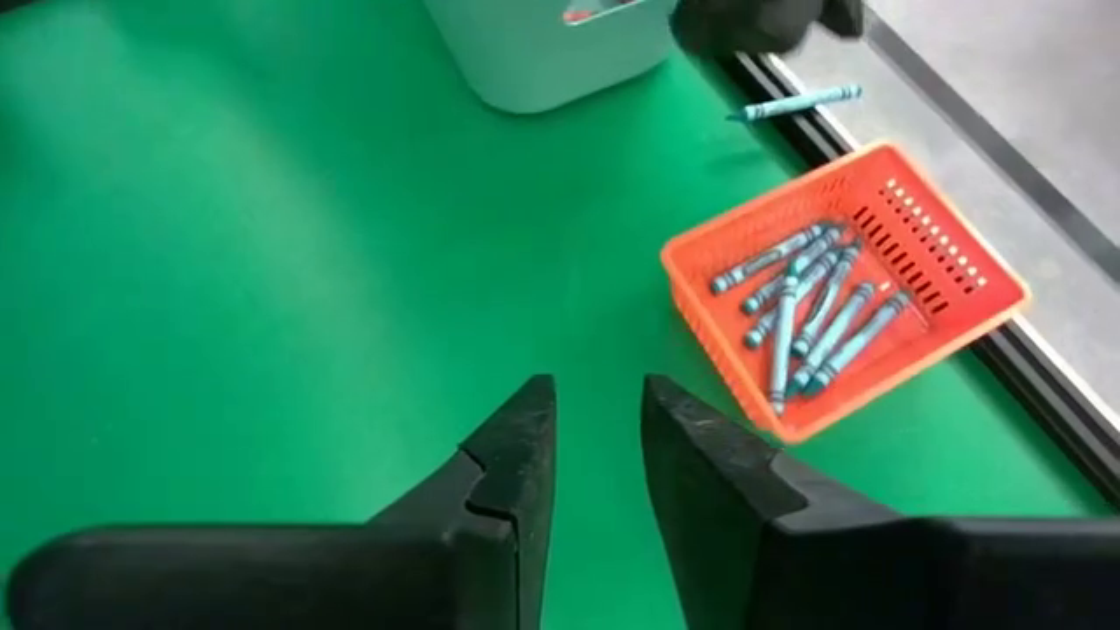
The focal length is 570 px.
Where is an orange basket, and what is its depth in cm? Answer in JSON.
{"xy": [928, 254], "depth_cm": 31.4}
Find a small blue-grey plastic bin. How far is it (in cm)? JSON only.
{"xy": [538, 60], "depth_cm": 32.0}
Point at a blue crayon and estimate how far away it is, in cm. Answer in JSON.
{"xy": [893, 307], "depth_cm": 32.4}
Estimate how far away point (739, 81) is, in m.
0.399
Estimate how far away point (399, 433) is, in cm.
31.2
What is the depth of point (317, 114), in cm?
39.6
